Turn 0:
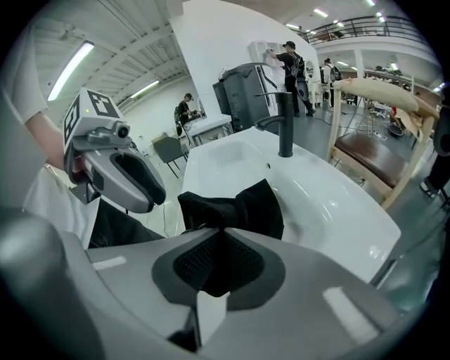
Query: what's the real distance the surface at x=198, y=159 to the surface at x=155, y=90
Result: 4539mm
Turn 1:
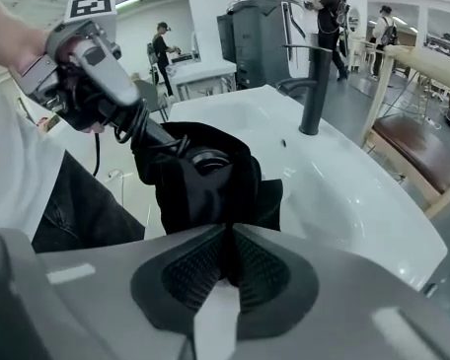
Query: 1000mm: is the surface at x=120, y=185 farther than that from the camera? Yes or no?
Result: Yes
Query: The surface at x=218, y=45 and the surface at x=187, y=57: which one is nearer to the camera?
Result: The surface at x=218, y=45
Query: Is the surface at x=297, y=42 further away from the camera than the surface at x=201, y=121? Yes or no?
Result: Yes
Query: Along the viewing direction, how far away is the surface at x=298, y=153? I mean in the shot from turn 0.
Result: 289mm
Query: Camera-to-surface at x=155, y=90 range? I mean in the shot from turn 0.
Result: 2867mm
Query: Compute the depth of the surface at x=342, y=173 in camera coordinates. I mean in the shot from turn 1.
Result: 226mm
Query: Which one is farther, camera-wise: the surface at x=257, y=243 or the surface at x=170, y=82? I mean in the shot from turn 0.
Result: The surface at x=170, y=82
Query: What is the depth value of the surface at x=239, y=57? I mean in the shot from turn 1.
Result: 1311mm
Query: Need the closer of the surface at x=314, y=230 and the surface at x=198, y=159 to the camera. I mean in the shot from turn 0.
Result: The surface at x=314, y=230
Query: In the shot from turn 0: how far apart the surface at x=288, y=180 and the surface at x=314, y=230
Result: 135mm
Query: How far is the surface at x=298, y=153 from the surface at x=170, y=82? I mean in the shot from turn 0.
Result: 4850mm
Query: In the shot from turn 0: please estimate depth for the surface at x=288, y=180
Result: 252mm
